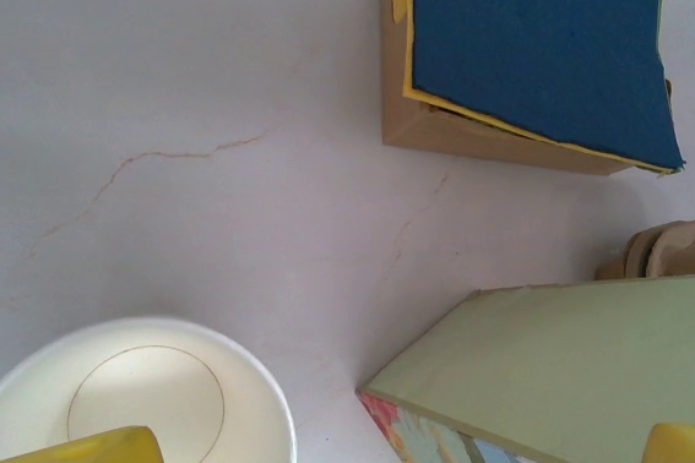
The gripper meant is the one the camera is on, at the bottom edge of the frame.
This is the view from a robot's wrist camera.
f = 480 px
Prompt: How far left or right should I steer the arm to line up with the lidless brown cup at <693, 250>?
Response: Right: 22.5cm

Prompt: How far ahead of your fingertips is the lidless brown cup at <693, 250>, counting only the way the gripper faces?
Response: Approximately 26.7cm

